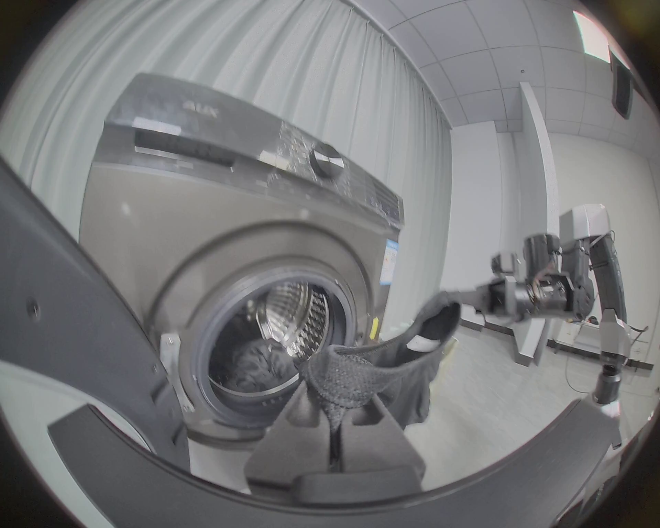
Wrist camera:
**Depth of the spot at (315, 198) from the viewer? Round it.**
26 cm

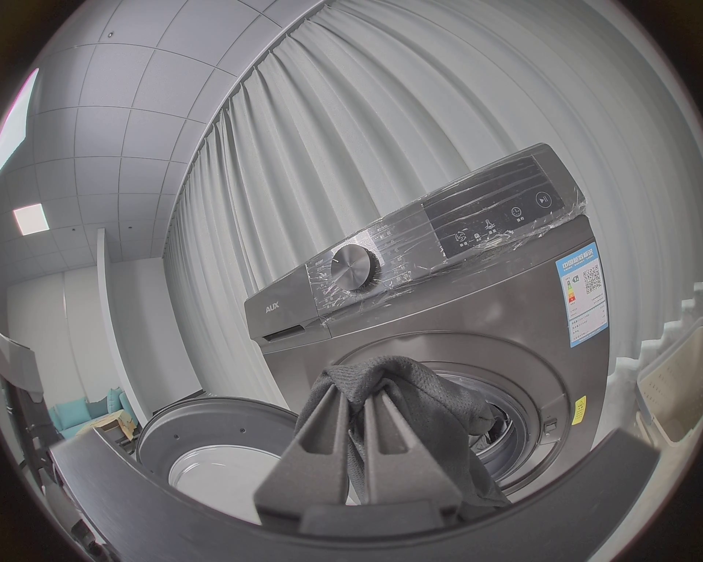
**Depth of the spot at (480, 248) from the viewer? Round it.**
18 cm

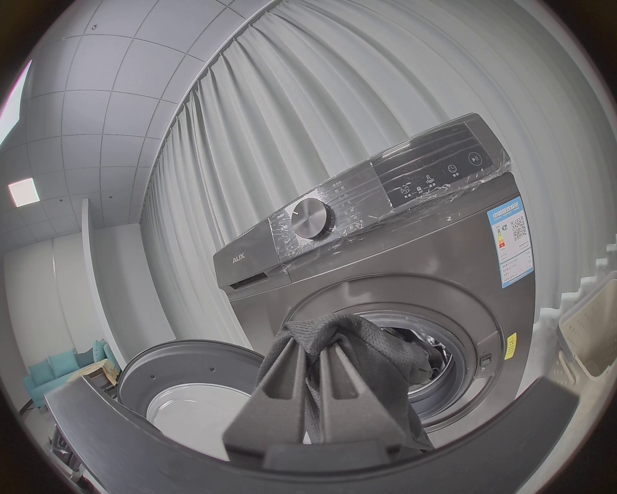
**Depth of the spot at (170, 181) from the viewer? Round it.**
161 cm

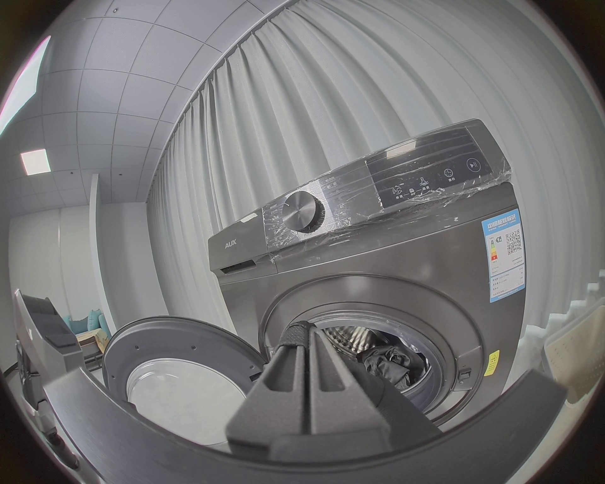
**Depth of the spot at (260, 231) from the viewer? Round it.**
29 cm

